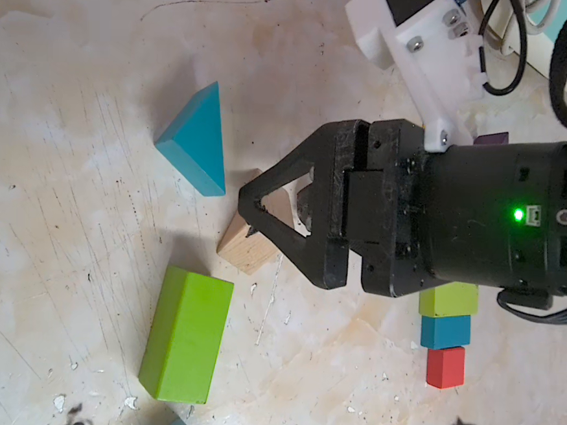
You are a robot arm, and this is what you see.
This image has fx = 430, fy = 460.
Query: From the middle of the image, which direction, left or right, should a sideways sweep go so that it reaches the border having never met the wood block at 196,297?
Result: Right.
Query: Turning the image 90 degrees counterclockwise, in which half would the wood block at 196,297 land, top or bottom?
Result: Bottom.
